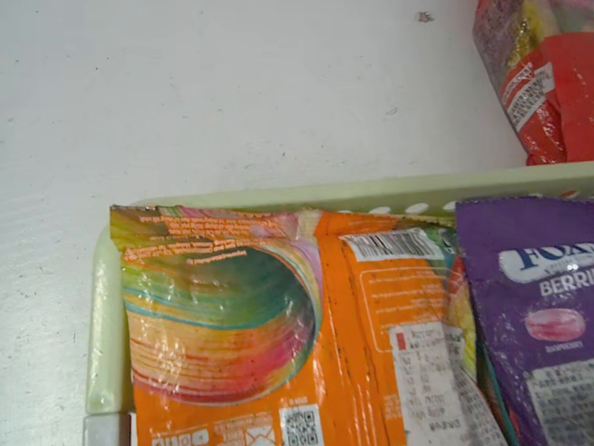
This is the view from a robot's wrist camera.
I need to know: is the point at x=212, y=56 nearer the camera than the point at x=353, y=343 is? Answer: No
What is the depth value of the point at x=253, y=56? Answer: Somewhere near 27.6 cm.
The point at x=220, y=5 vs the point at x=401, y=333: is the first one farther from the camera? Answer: Yes
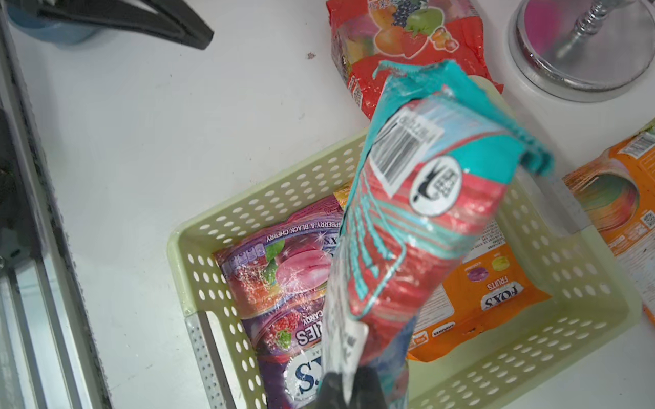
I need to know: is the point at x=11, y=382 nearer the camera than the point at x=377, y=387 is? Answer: No
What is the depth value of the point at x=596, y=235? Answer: Somewhere near 25.4 cm.
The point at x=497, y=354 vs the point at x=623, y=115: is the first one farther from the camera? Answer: No
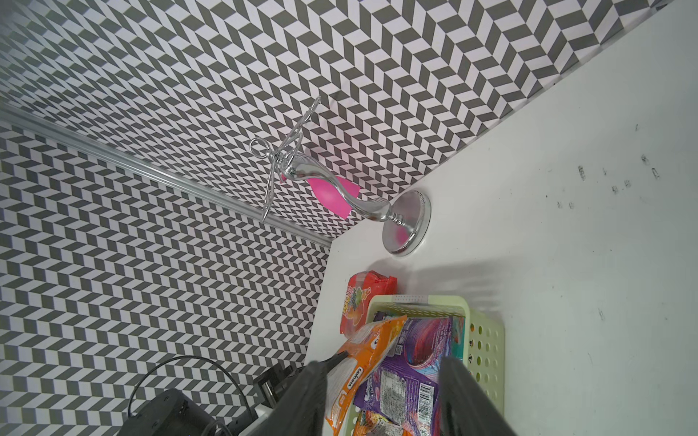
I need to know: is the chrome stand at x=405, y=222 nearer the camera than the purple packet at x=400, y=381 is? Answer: No
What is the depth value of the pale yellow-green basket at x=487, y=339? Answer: Somewhere near 27.6 cm.
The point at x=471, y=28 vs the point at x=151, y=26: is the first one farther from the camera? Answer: No
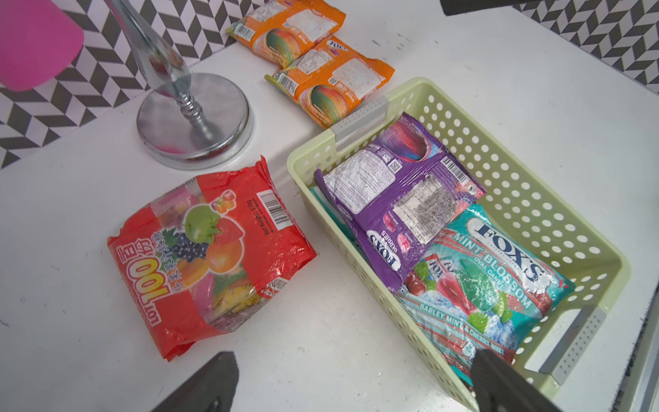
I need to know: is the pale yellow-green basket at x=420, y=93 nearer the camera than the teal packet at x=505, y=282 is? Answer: No
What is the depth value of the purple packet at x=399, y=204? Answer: Somewhere near 25.4 cm.
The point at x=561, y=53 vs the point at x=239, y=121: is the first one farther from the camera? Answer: Yes
